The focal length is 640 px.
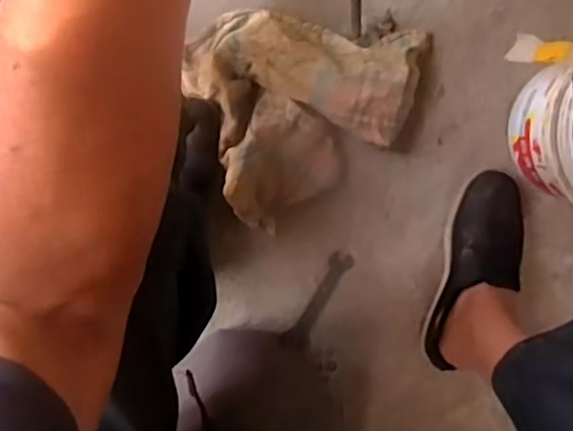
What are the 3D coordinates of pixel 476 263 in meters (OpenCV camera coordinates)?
(0.218, 0.055, 0.746)

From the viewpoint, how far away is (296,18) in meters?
0.768

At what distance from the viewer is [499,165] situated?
2.656ft

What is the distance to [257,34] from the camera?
755 mm

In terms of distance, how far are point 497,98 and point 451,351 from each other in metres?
0.313

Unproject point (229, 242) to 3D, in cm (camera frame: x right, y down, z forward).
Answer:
(-7.1, 3.4, 79.7)

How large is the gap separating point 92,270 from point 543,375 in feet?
1.591

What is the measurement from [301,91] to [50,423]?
1.900ft

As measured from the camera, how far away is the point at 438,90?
0.800 m

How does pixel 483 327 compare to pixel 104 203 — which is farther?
pixel 483 327

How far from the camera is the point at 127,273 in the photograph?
0.270 m

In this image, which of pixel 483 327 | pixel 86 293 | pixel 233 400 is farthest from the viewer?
pixel 483 327

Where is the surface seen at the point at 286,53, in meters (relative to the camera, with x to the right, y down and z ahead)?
(0.000, -0.192, 0.761)

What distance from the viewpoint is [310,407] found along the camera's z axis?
2.164ft

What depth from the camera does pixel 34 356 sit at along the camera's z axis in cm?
23.8

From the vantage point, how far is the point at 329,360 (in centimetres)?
82.3

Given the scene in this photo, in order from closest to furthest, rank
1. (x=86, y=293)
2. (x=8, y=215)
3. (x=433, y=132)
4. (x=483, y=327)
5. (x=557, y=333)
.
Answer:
(x=8, y=215) < (x=86, y=293) < (x=557, y=333) < (x=483, y=327) < (x=433, y=132)

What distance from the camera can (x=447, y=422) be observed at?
2.775ft

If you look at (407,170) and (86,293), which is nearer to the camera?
(86,293)

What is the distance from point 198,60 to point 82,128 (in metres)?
0.564

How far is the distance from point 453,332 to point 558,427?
0.282 metres

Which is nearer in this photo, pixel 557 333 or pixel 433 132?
pixel 557 333

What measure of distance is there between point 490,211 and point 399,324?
18.5 cm
